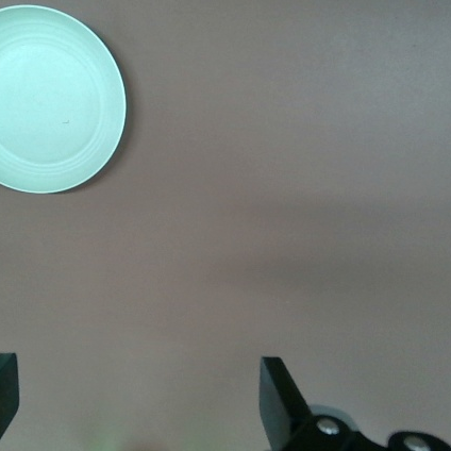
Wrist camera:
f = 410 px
How distant is the pale green plate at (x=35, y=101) from the gripper fingertips?
44.6 centimetres
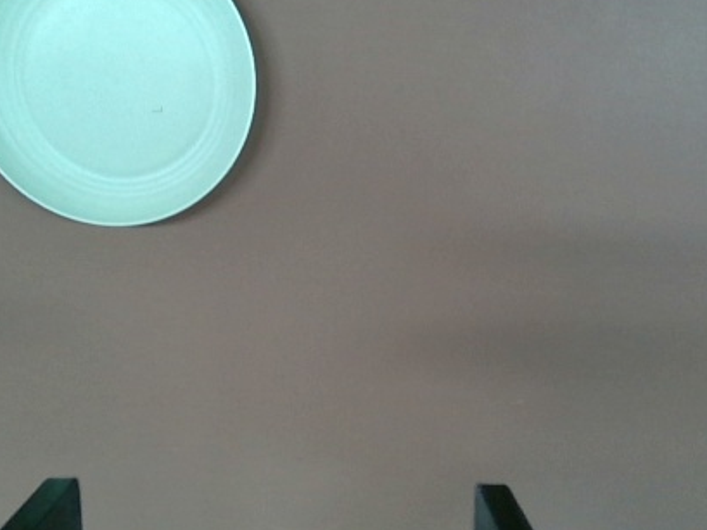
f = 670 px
How distant is the pale green plate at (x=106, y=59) from the gripper fingertips?
44.5 centimetres
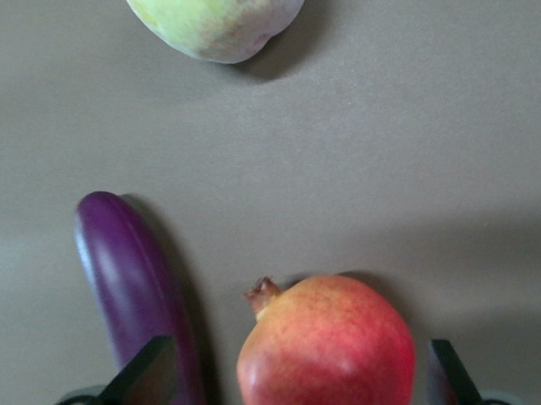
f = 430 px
How distant is the red fruit from the gripper fingertips?
1.0 centimetres
